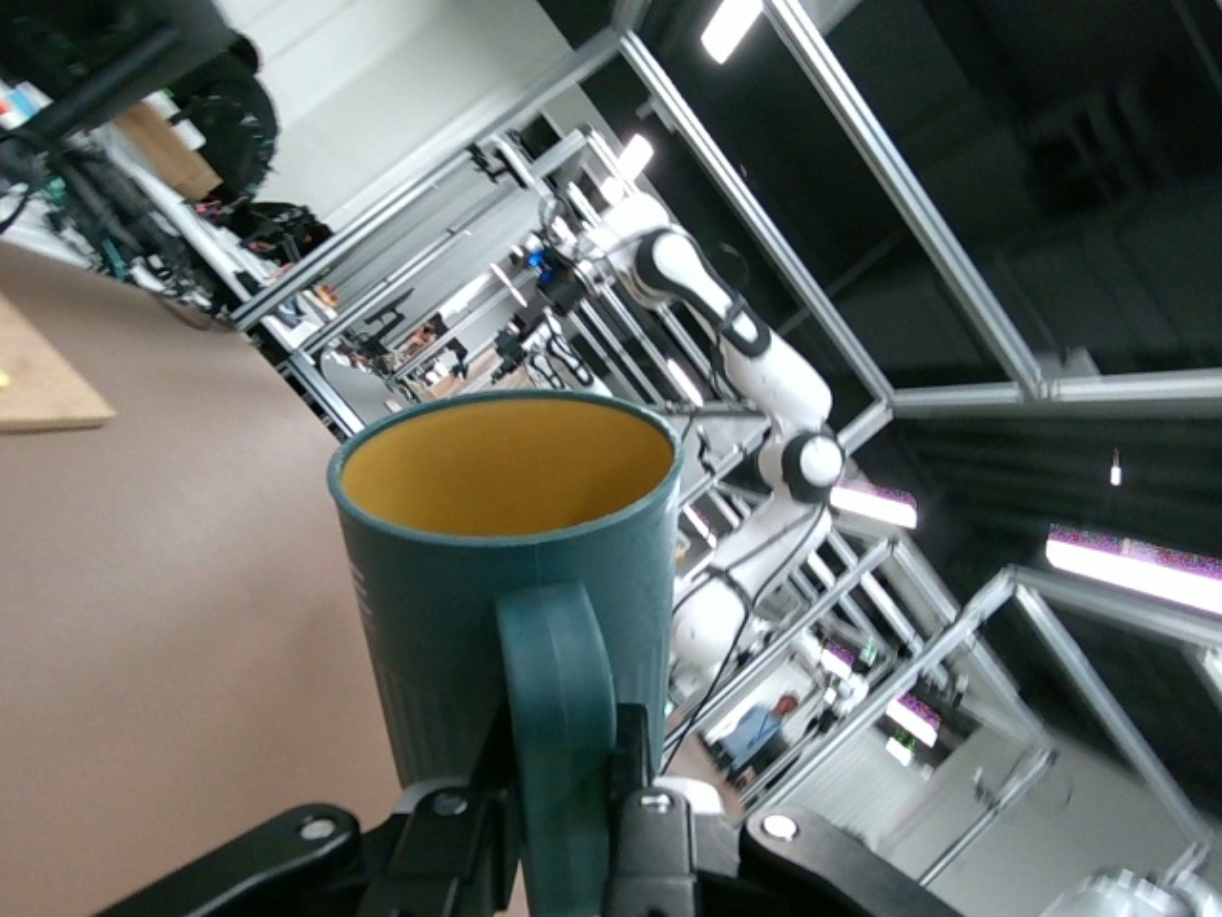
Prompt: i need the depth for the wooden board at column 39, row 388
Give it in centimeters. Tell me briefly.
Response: The z-distance from the camera to the wooden board at column 39, row 388 is 66.5 cm.

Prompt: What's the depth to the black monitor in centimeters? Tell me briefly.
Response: Relative to the camera, the black monitor sits at a depth of 111.8 cm.

